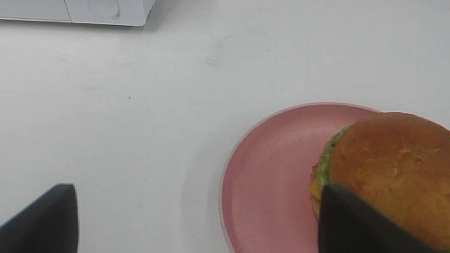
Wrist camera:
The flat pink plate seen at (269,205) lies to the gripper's right.
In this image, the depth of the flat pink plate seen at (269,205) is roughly three hundred sixty-five millimetres.
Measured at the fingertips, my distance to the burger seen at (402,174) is two hundred one millimetres.
